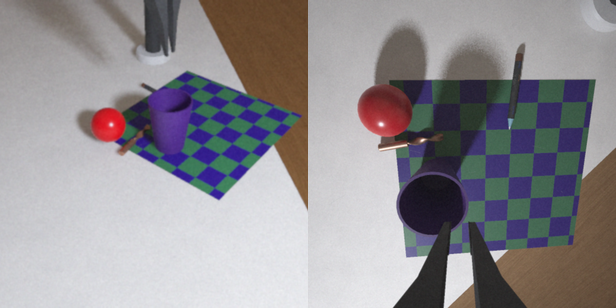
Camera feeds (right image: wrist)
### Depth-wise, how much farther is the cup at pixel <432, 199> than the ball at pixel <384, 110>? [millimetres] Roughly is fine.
68 mm behind.

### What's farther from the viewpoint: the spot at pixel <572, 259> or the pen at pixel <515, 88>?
That's the spot at pixel <572, 259>.

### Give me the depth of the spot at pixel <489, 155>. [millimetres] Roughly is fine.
312 mm or so.

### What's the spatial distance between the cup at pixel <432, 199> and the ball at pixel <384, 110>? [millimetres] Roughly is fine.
144 mm or so.

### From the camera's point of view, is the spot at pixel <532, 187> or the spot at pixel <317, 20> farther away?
It would be the spot at pixel <532, 187>.

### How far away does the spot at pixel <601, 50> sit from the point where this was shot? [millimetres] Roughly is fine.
Depth: 290 mm.

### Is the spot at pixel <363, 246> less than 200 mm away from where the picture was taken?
No.

